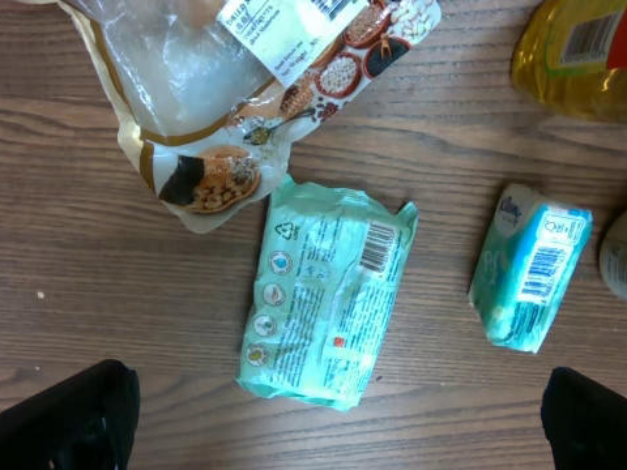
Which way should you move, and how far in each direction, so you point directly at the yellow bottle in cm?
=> 9.3 right, then 6.5 up
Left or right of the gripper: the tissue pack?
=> right
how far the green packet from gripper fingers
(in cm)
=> 13.1
